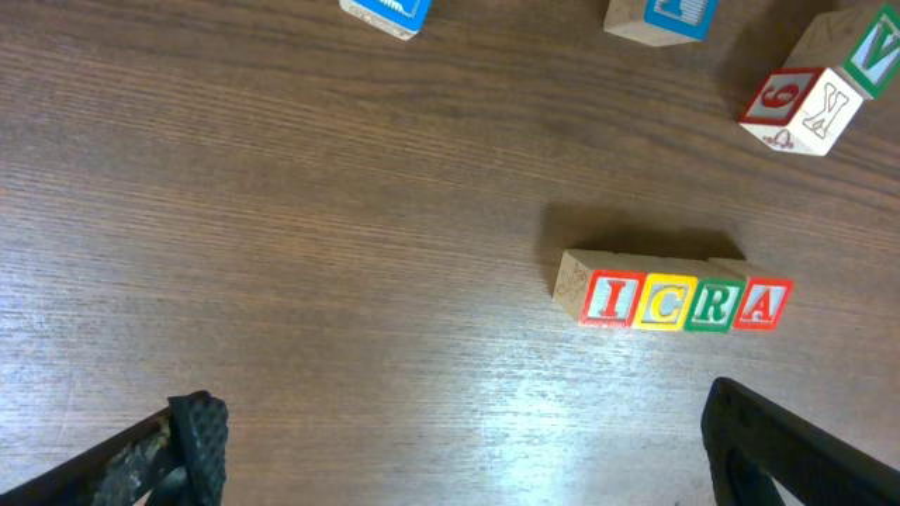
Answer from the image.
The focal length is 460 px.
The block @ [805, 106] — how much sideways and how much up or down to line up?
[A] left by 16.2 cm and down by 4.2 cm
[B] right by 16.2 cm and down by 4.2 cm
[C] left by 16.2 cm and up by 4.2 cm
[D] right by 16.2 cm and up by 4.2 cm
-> D
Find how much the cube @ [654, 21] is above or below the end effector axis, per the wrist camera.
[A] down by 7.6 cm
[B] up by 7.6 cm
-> B
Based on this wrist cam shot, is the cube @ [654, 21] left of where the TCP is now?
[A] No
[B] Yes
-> A
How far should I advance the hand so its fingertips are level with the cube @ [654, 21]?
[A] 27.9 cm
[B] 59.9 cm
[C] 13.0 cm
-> C
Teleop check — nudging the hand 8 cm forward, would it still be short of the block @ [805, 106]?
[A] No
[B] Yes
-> B
